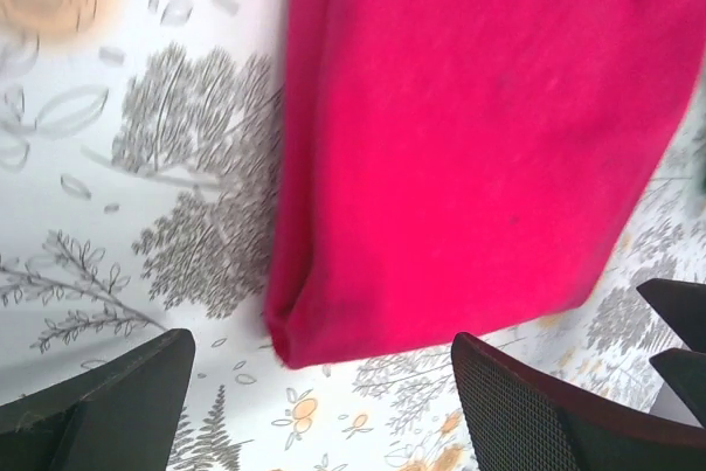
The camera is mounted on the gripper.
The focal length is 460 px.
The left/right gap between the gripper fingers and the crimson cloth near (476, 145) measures 6.2 cm to the right.
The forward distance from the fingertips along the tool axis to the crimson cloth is 7.8 cm.
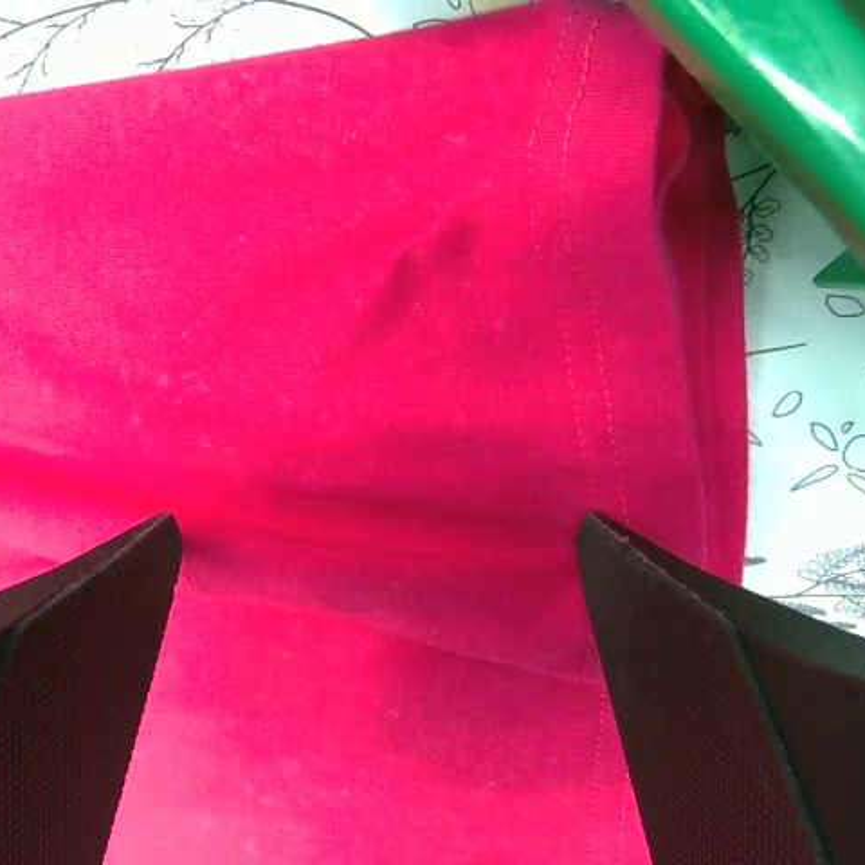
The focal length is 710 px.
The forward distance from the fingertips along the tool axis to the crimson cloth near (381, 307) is 3.4 cm.
